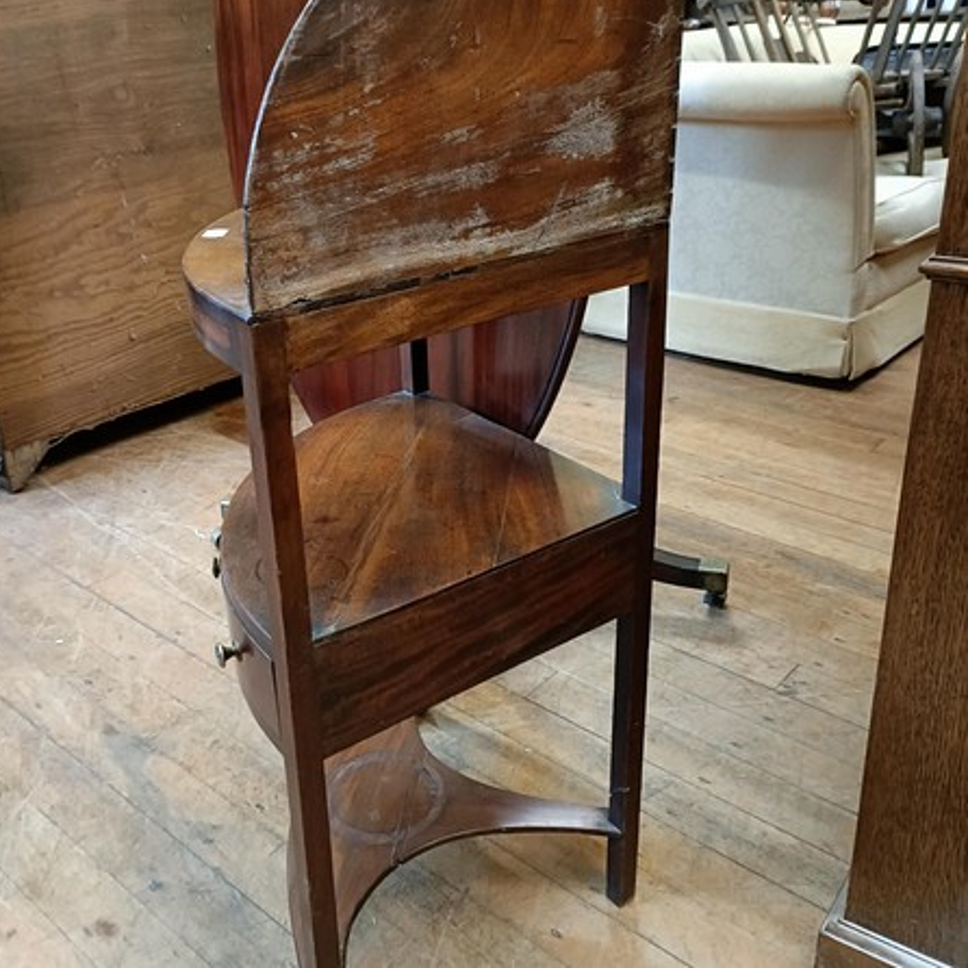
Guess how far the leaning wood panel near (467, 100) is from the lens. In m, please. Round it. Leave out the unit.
1.4
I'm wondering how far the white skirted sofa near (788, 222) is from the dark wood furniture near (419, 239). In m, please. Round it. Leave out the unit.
2.1
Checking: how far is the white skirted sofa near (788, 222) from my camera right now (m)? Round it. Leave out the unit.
3.4
